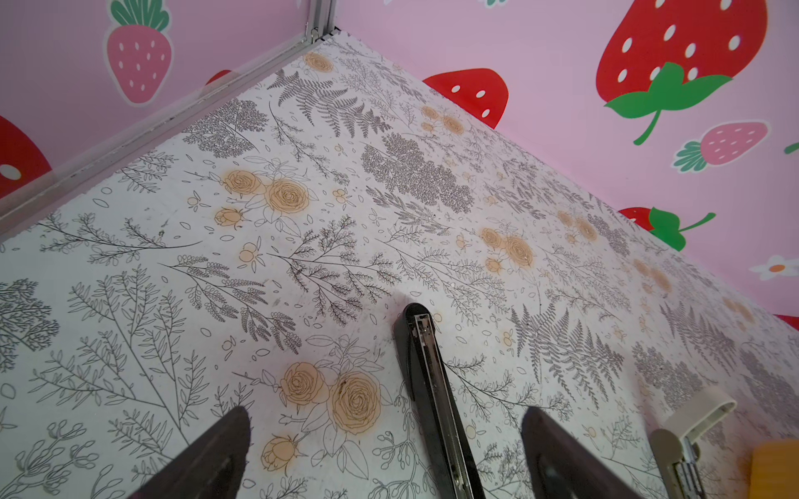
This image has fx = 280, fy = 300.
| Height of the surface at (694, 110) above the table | 150 mm |
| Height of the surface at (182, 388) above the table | 0 mm |
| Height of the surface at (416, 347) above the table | 27 mm |
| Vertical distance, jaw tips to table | 119 mm |
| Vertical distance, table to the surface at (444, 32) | 63 mm |
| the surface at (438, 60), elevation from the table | 27 mm |
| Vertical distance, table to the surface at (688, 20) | 210 mm |
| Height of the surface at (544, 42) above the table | 119 mm |
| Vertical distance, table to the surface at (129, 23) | 45 mm |
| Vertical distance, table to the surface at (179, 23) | 34 mm |
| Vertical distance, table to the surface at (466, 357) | 0 mm |
